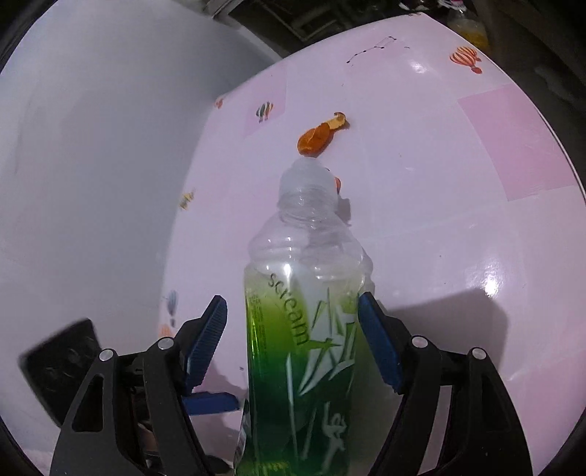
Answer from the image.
What's the distance from my viewpoint to the spot at x=393, y=199 in m?
0.152 m
I need the actual distance from the spot at x=126, y=219 to the spot at x=260, y=307, not the on-screen one. (in m)
0.435 m
Let me know the depth of the spot at x=260, y=307. (in m)
0.113 m
What's the distance from my viewpoint to the spot at x=126, y=219 in m?
0.384 m
